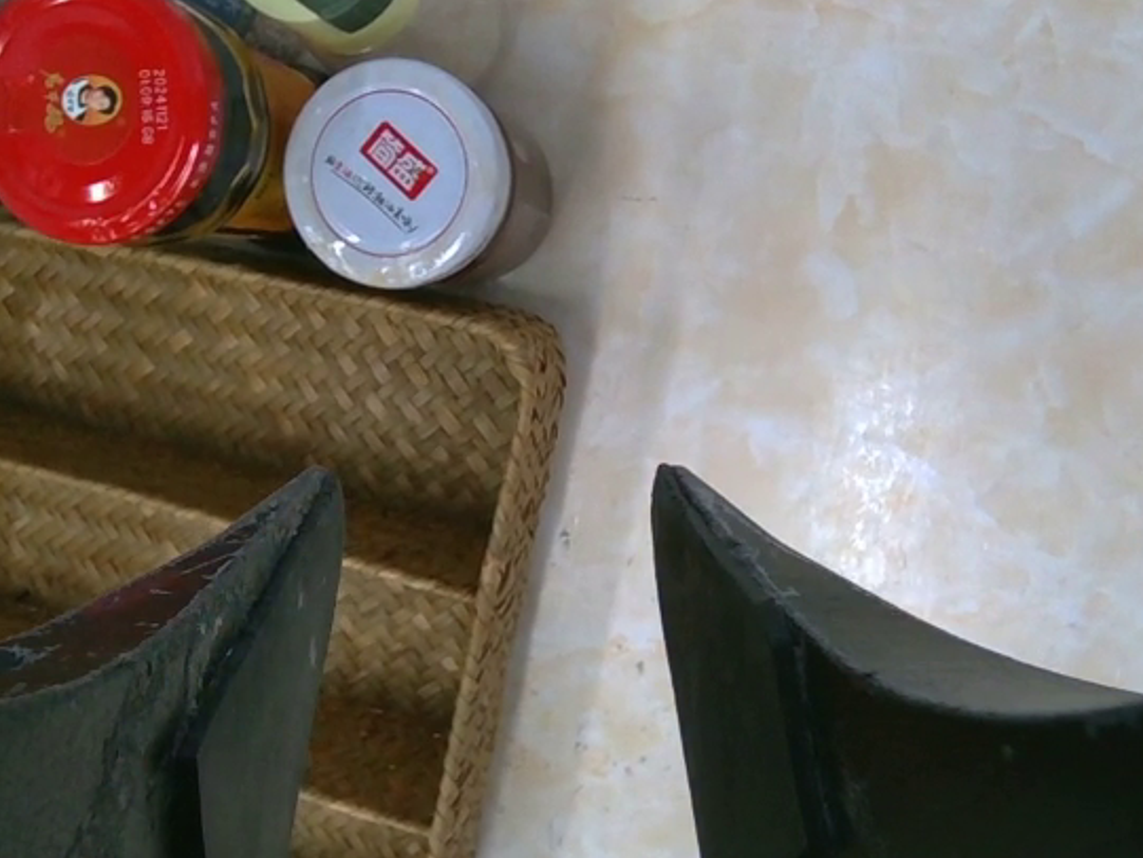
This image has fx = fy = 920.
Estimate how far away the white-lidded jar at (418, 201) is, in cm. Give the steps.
True size ≈ 5.9 cm
Endpoints: (418, 62), (418, 286)
Size in pixels = 286 - 62 = 224 px
Depth = focal length * true size / size in pixels = 920 * 5.9 / 224 = 24.2 cm
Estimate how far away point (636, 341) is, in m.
0.334
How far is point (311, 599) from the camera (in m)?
0.124
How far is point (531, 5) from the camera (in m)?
0.328
